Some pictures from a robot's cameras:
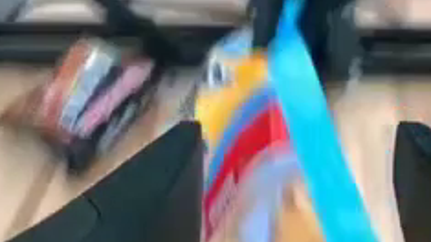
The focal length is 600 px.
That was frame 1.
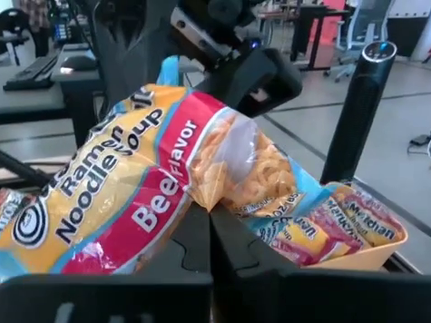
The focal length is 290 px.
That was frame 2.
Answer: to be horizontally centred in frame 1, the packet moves right.
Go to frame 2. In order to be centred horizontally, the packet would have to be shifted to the left.
